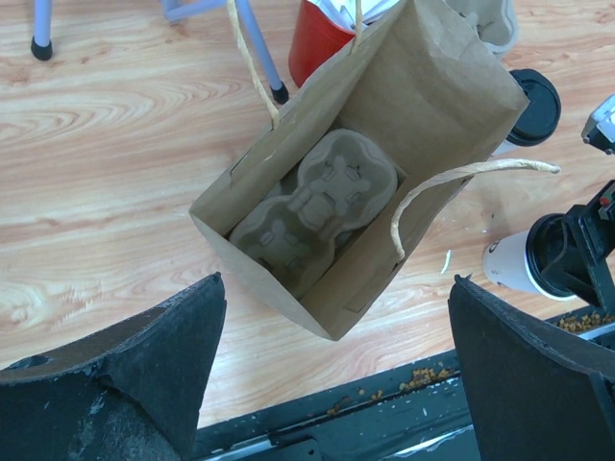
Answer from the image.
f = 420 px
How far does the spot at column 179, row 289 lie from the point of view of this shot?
0.482 metres

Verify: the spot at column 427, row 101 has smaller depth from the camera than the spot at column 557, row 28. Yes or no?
yes

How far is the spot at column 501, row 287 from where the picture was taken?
0.541 metres

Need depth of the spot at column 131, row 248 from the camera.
0.481 metres

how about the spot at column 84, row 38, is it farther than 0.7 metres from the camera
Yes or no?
no

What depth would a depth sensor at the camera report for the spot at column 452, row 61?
0.294 metres

